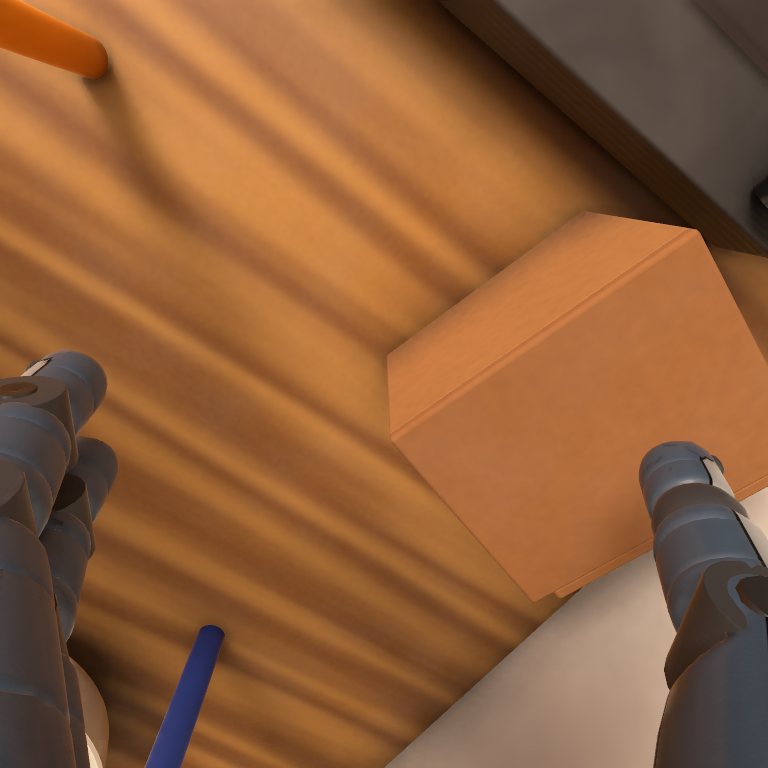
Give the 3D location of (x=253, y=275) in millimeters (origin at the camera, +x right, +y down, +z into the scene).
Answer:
(-65, -54, 249)

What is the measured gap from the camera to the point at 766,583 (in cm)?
7.6

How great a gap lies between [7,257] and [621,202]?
298mm

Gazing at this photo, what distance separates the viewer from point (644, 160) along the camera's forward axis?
205 millimetres

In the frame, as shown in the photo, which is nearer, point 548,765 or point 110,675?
point 548,765

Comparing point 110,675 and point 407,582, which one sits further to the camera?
point 110,675

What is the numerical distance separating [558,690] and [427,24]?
0.36m

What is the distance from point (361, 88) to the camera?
0.22 metres

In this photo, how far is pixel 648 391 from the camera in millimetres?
173

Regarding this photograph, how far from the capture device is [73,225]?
239 mm

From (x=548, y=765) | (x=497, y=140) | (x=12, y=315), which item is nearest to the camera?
(x=497, y=140)

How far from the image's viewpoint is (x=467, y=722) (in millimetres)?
349

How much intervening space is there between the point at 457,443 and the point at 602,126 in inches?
5.59

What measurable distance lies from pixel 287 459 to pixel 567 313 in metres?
0.18

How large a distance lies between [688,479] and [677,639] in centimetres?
4.0

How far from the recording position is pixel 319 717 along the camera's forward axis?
0.38 meters

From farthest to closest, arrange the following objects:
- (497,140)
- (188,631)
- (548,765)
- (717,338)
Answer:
(188,631), (548,765), (497,140), (717,338)

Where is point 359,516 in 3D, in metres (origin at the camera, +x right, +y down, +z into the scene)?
(-0.015, 0.081, 0.305)

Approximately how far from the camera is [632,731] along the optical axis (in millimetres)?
252

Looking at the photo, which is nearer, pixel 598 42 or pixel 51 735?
pixel 51 735

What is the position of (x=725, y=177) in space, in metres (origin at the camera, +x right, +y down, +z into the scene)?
(0.131, -0.079, 0.192)

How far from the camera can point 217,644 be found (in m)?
0.33

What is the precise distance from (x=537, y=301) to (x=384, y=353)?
97 mm
